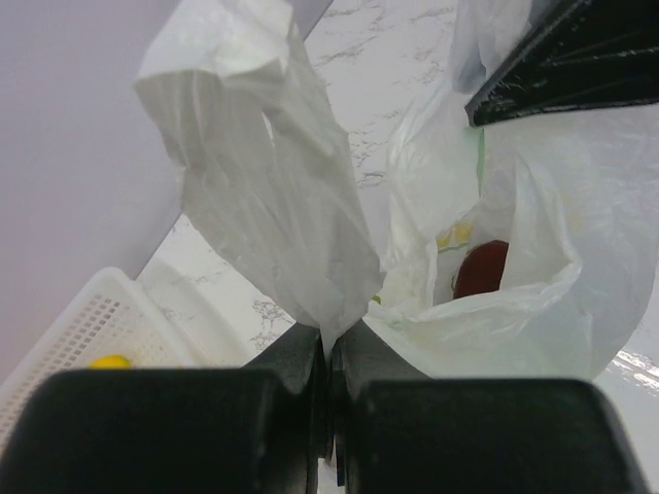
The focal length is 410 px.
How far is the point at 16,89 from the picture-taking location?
449 millimetres

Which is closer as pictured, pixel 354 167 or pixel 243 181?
pixel 243 181

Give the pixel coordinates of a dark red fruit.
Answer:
[482, 270]

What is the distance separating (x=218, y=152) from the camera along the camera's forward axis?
0.083 metres

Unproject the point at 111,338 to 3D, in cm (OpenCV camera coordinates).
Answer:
(-32.2, 12.9, 57.7)

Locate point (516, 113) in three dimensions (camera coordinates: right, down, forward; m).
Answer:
(0.088, -0.066, 0.195)

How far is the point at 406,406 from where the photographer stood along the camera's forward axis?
33mm

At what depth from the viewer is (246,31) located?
0.275ft

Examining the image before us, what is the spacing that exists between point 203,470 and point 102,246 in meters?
0.666

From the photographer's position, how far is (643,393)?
35.2cm

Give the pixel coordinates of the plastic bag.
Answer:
[535,257]

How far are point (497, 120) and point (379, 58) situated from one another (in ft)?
1.570

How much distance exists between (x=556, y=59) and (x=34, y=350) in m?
0.637

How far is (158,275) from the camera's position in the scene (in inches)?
24.81

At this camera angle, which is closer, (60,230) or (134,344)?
(60,230)

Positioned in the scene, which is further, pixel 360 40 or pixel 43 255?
pixel 360 40

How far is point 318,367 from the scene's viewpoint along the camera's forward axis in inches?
3.22

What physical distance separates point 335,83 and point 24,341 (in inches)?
23.45

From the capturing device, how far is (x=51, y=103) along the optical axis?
0.479m
